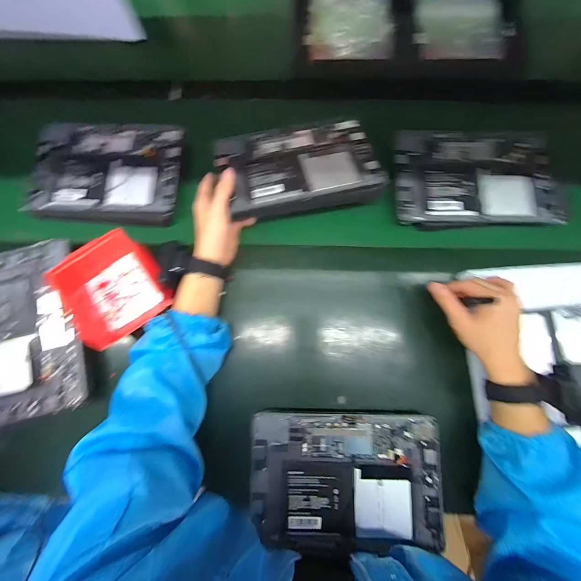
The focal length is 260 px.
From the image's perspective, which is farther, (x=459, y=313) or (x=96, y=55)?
(x=96, y=55)

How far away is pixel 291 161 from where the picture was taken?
16.62 inches

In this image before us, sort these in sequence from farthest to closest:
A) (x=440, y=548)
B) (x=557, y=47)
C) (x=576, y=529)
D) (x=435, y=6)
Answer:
(x=557, y=47), (x=435, y=6), (x=440, y=548), (x=576, y=529)

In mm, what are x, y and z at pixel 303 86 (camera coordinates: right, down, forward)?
(23, -376, 475)

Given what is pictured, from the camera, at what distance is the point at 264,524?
13.73 inches

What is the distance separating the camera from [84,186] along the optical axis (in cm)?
44.7

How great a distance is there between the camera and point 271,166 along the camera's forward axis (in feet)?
1.372

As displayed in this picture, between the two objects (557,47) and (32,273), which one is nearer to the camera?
(32,273)

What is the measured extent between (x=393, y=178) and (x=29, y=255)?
593mm

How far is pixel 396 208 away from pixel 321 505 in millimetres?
450

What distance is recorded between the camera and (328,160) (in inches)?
16.48

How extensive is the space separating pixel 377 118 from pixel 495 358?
1.485 ft

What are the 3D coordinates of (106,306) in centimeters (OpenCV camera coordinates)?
(-29.6, 2.6, 41.6)

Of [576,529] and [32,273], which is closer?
[576,529]

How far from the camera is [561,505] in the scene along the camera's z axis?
27.5 cm

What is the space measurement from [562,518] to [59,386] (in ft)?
2.111

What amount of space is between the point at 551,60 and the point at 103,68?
1340 millimetres

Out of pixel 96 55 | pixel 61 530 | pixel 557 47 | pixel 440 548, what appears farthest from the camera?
pixel 557 47

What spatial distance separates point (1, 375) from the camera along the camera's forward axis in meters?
0.384

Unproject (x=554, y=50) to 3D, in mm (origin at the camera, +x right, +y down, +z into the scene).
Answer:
(817, -742, 800)

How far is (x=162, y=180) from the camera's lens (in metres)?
0.441

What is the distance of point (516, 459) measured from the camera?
30.2 centimetres

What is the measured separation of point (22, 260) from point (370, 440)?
597mm
